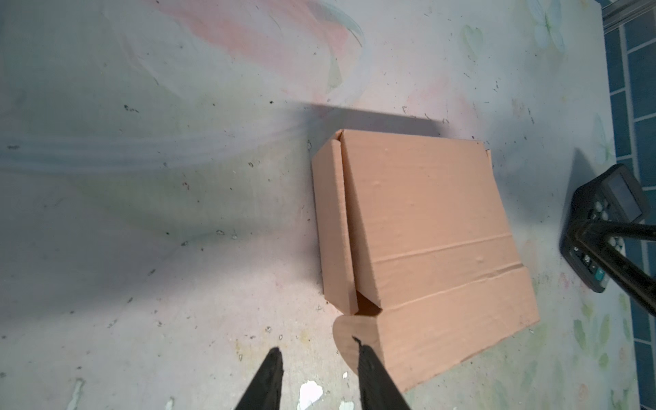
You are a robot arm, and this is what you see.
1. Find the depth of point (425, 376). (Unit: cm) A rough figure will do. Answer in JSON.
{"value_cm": 13}
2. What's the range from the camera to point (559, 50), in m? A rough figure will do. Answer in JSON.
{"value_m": 0.35}
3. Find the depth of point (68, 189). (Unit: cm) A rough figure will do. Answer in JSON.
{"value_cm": 13}
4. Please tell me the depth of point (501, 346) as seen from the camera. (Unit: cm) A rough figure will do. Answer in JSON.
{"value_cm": 27}
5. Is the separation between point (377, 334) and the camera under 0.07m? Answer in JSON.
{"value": false}
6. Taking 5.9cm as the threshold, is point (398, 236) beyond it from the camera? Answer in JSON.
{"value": true}
